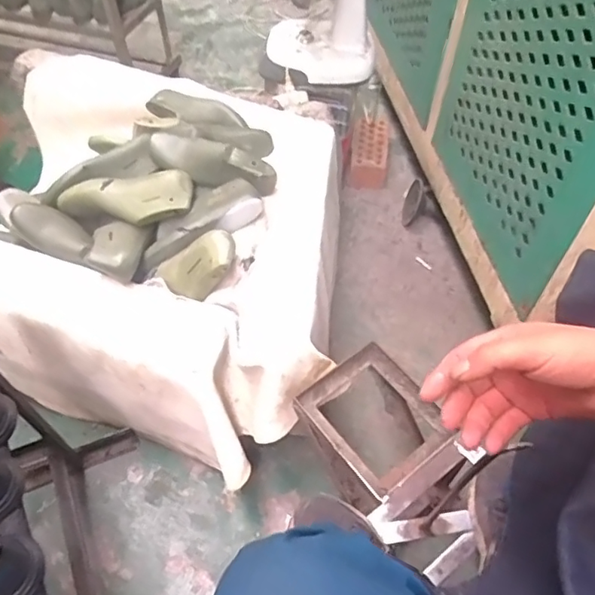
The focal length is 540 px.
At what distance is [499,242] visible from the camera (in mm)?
1133

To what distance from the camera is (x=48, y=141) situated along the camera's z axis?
1563 mm

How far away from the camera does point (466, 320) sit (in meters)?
1.372

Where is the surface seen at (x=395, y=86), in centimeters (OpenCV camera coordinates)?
(29.3, -62.9, 161.7)

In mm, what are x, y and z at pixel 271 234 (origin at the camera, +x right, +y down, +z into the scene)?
(-50, -121, 1044)

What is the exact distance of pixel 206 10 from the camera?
2.315 metres

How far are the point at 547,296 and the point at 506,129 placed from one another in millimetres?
336

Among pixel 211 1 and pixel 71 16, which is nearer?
pixel 71 16

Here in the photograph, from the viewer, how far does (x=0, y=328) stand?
40.50 inches

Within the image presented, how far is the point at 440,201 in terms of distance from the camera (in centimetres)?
145.8

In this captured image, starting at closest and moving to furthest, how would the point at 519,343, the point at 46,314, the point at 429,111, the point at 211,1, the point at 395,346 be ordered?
the point at 519,343 → the point at 46,314 → the point at 395,346 → the point at 429,111 → the point at 211,1

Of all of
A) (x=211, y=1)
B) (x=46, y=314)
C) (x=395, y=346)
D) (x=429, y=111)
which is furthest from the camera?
(x=211, y=1)

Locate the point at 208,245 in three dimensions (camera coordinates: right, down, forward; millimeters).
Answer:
(-157, -91, 955)

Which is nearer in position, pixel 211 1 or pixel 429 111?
pixel 429 111

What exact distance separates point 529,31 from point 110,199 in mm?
815

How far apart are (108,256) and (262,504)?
567 millimetres

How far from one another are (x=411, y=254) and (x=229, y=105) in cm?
61.6

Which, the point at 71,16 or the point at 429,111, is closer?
the point at 429,111

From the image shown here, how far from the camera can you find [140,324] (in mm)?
949

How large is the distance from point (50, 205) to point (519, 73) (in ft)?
3.042

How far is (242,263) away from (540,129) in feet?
1.911

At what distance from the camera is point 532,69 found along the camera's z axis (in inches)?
38.19

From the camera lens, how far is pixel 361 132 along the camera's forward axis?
5.388ft
